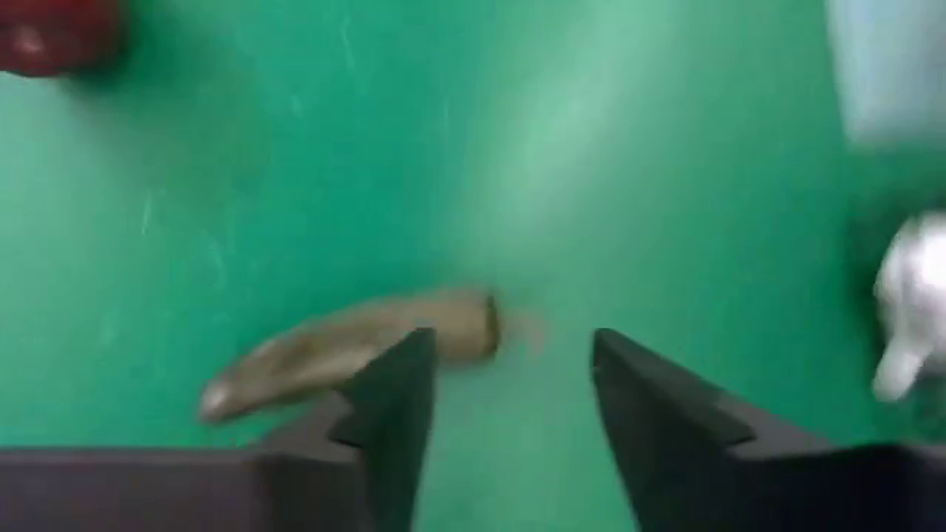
(1) How far forward along the approach axis does the dark red round apple sit relative to the gripper's fingertips, in meters? Number only.
Solution: 0.110
(2) Vertically, in the gripper's view, how far is the dark red round apple from the jaws' center line, in meters? Number only. Count up as positive.
Solution: +0.079
(3) Which way to the dark red round apple from the tool tip, left or right?
Solution: left
